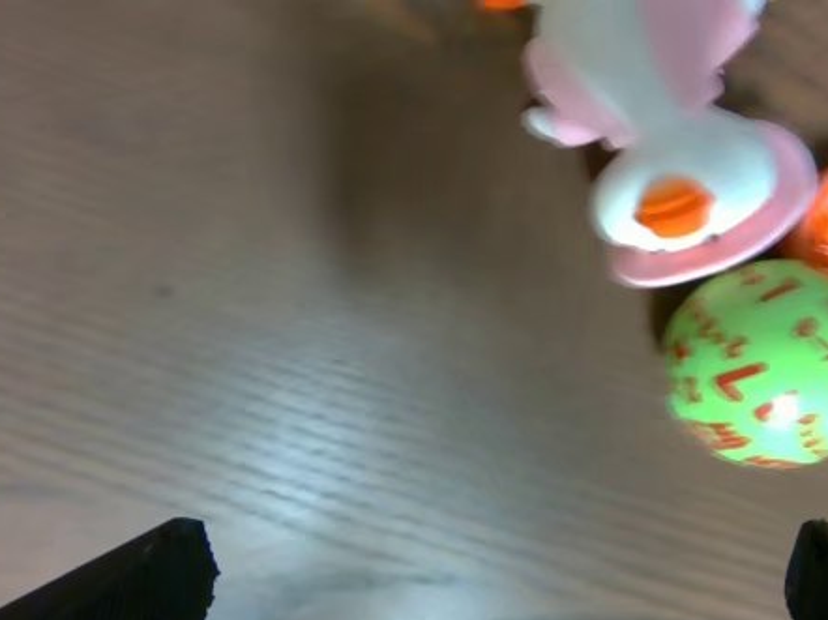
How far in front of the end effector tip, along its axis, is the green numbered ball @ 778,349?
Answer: 7.7 centimetres more.
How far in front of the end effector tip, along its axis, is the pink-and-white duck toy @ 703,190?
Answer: 9.6 centimetres more.
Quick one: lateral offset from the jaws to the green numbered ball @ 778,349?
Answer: Something like 8.0 centimetres to the right.
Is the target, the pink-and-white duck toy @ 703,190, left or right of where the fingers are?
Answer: Looks like right.
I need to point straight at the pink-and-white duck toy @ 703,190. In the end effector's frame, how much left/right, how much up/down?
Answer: You'd move 5.9 centimetres to the right and 3.5 centimetres up.
